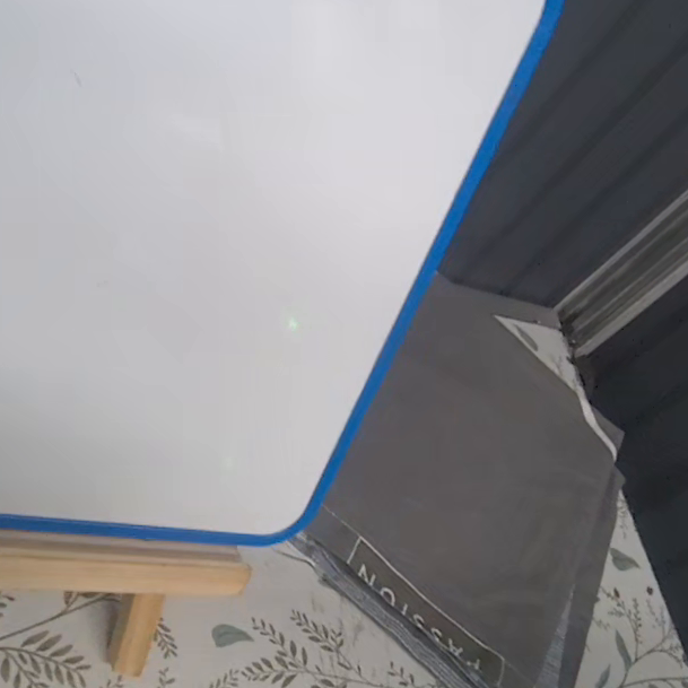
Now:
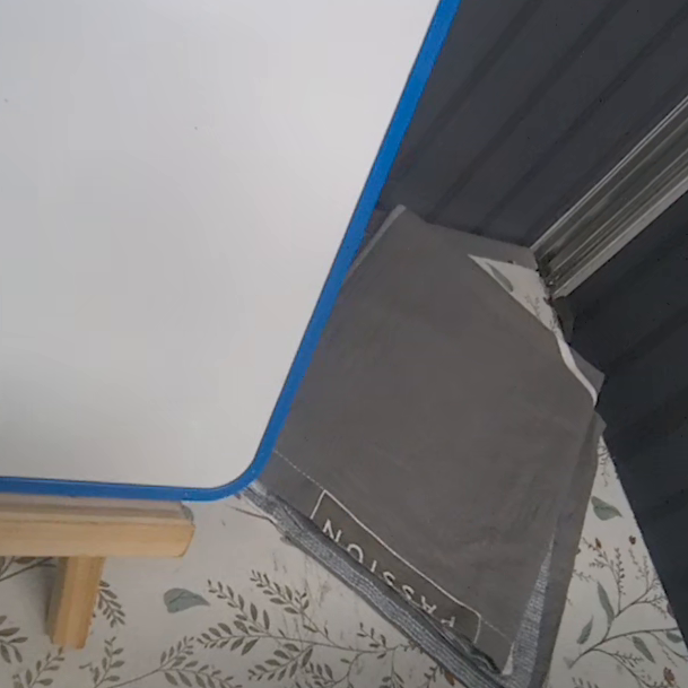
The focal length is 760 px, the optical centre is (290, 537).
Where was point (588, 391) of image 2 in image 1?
[608, 447]
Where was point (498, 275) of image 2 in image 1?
[523, 335]
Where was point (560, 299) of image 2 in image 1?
[582, 358]
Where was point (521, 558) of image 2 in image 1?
[543, 606]
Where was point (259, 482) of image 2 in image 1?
[305, 530]
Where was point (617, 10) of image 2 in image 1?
[639, 100]
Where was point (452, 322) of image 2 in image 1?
[480, 381]
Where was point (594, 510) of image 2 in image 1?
[613, 561]
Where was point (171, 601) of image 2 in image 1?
[218, 636]
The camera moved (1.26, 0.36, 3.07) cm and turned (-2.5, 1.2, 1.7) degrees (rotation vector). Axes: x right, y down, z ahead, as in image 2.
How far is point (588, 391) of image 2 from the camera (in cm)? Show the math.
Match in image 1: (608, 447)
Lens distortion: small, but non-square pixels can throw off triangulation
Depth by eye ≈ 54.5 cm
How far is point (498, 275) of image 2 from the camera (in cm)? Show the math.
Match in image 1: (523, 335)
Lens distortion: small, but non-square pixels can throw off triangulation
Depth by eye ≈ 61.2 cm
